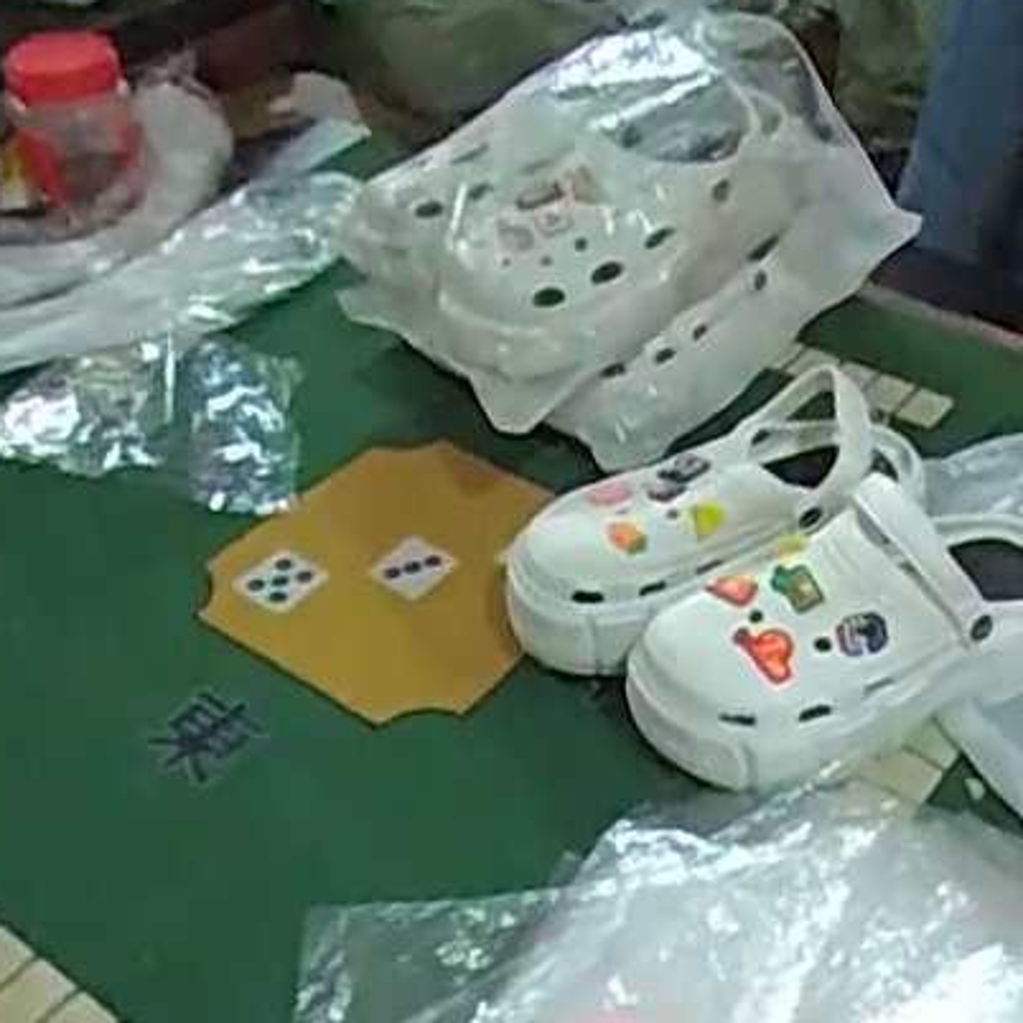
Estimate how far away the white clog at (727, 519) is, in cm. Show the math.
Edge pixels: (511, 630), (872, 416)
Actual span ≈ 24.7 cm
Span in the image = √((872 - 511)² + (630 - 416)²) = 420 px
Focal length ≈ 1540 px
Distance = focal length · actual span / span in the image = 1540 · 24.7 / 420 = 90.6 cm
